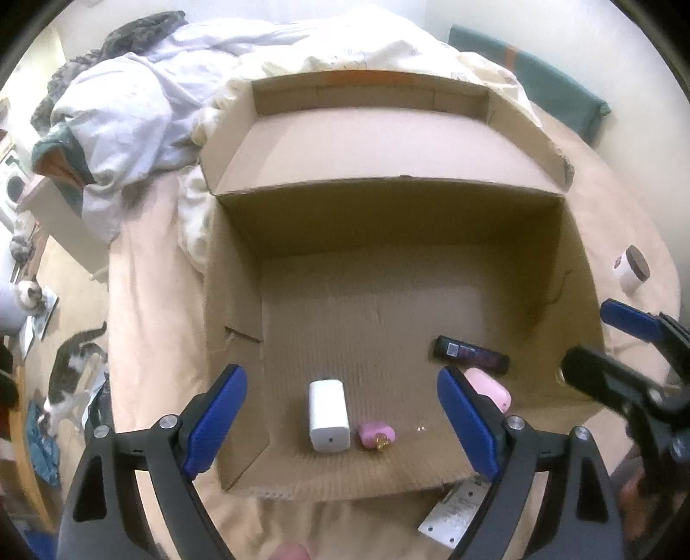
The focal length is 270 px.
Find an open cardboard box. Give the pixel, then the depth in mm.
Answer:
[388,224], 207 mm

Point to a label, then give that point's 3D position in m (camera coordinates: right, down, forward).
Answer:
(471, 352), at (0.116, 0.053, 0.214)

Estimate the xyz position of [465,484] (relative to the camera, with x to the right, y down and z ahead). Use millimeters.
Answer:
(104, 161, 163)

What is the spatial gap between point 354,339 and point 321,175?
0.14 m

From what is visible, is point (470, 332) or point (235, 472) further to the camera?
point (470, 332)

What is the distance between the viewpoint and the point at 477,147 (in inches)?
7.54

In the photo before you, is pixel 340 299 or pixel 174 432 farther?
pixel 340 299

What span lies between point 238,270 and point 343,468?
15.7 centimetres

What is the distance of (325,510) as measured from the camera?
0.546 ft

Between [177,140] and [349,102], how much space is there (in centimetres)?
32.5

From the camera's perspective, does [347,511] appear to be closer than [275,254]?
Yes

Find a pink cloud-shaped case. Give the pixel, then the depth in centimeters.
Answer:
[490, 388], 19.6 centimeters

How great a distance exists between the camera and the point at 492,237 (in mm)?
235

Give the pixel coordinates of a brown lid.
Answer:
(636,266)

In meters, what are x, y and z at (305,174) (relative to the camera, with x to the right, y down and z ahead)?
(-0.023, -0.076, 0.157)

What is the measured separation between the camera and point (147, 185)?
0.35 meters

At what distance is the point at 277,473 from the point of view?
0.14m

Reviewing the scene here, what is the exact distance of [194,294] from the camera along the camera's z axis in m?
0.26

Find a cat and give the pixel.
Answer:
(71,379)

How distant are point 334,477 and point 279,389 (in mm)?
100

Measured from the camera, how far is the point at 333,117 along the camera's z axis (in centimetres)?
22.5

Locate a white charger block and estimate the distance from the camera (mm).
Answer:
[329,416], 164 mm

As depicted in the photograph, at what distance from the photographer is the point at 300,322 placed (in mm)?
234
